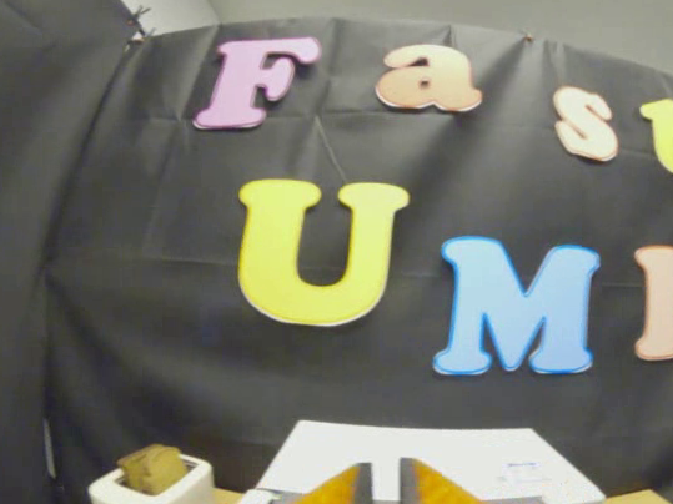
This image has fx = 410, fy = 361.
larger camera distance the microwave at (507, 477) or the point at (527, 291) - The point at (527, 291).
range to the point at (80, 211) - 825 millimetres.
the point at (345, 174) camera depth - 853 millimetres.
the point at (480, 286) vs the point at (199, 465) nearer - The point at (199, 465).
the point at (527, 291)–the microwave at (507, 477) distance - 460 millimetres.
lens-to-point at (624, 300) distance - 723 millimetres.
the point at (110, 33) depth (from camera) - 875 millimetres.
